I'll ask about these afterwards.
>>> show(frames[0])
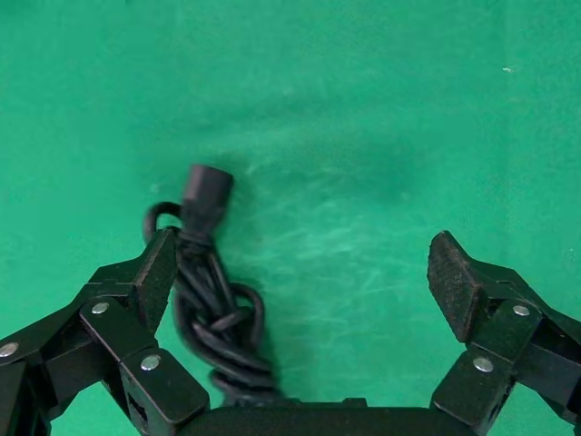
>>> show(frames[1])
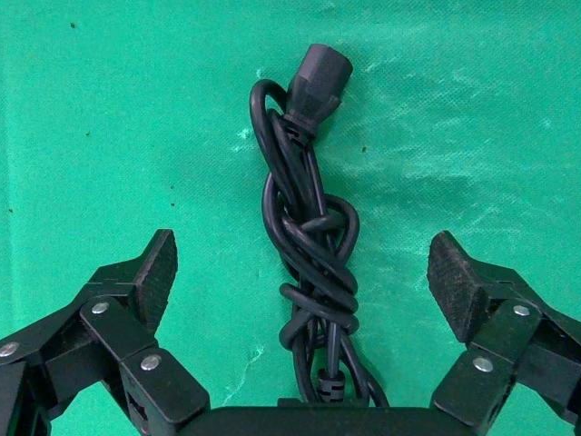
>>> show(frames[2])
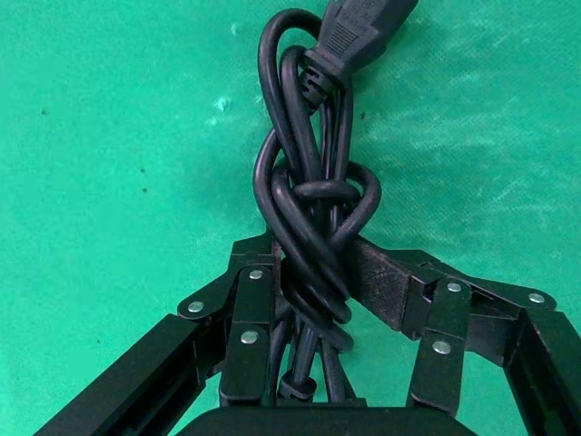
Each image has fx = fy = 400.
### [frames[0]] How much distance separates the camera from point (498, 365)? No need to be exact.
Point (498, 365) sits about 9 cm away.

